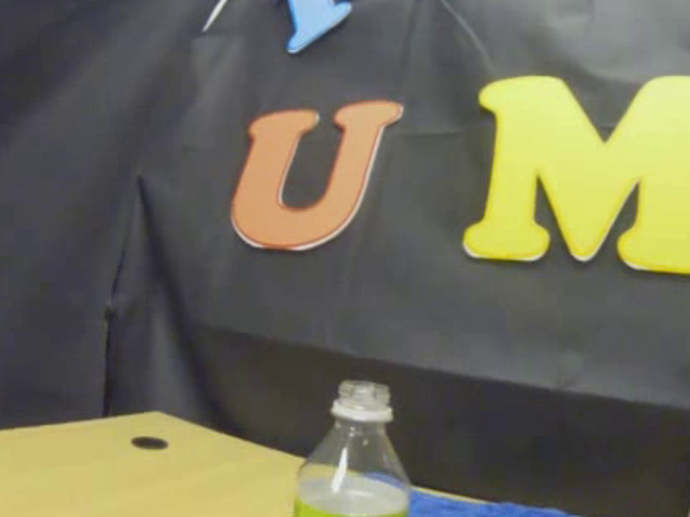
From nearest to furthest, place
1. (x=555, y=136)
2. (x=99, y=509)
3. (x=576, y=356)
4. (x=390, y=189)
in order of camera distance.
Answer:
(x=99, y=509), (x=576, y=356), (x=555, y=136), (x=390, y=189)

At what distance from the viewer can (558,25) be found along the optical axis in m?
0.725

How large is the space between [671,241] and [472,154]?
12.51 inches

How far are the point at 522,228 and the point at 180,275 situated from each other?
25.50 inches

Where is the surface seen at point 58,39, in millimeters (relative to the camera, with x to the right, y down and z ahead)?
(-752, -658, 1075)

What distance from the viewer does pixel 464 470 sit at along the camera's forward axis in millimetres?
612

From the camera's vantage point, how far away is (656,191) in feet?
1.820

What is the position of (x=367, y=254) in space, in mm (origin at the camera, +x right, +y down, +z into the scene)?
(33, -7, 766)

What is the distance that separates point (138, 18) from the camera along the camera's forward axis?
3.740 feet

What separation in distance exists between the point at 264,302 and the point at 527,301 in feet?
1.405

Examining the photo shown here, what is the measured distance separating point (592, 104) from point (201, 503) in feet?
2.518

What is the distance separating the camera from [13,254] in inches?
37.39

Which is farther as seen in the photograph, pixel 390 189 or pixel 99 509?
pixel 390 189

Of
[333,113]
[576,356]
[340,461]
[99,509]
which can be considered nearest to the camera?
[340,461]

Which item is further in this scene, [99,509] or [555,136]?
[555,136]

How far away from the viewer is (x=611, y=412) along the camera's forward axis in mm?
515

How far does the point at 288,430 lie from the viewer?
77.1 centimetres

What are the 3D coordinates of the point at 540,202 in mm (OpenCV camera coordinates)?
(252, -89, 645)

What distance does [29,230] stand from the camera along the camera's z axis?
97.1cm

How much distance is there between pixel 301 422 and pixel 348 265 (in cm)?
28.1

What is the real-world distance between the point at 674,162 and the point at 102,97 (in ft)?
3.787

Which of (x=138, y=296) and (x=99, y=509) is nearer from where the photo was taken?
(x=99, y=509)

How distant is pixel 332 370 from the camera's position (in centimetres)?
74.1
